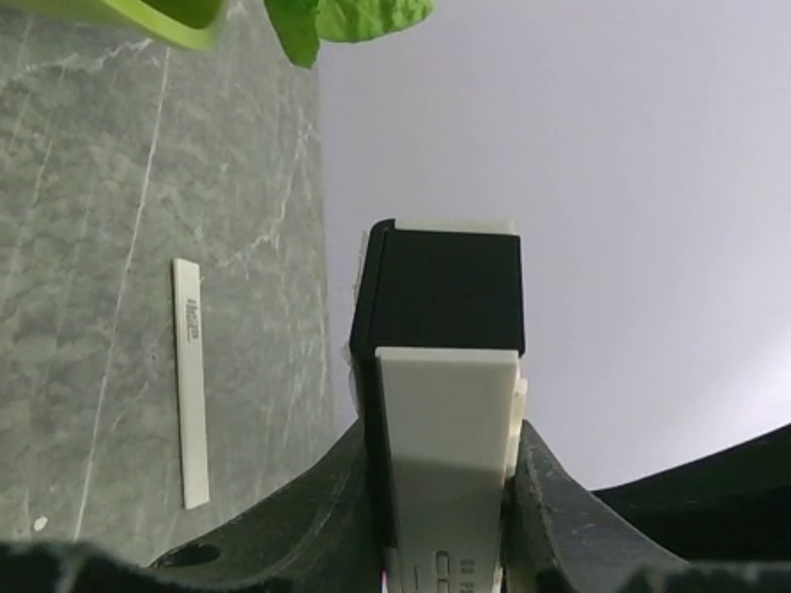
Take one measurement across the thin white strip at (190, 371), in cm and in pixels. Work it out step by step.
Actual size ≈ 15.0 cm
Edges: (185, 260), (196, 504)
Size in the image = √((196 - 185)² + (504 - 260)²) = 244 px
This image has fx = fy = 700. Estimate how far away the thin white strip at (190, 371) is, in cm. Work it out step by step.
Distance = focal length × actual size / size in the image = 700 × 15.0 / 244 = 43.0 cm
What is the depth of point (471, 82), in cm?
85.3
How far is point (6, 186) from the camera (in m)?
0.278
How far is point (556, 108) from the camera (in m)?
0.846
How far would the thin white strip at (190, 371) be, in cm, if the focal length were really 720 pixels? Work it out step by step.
Distance = focal length × actual size / size in the image = 720 × 15.0 / 244 = 44.3 cm
